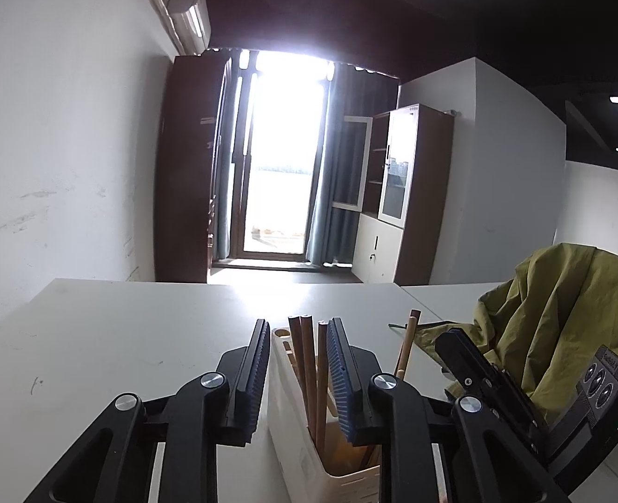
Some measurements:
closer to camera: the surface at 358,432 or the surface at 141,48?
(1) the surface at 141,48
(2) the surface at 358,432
(2)

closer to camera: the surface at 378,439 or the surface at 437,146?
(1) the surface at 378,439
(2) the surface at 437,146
(1)

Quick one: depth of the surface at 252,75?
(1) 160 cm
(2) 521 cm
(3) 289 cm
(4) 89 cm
(3)

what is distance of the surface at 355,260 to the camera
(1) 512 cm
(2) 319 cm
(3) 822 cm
(2)

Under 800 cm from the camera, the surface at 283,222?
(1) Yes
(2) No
(1)

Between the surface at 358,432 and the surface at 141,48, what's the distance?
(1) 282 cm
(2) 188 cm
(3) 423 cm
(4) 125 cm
(2)

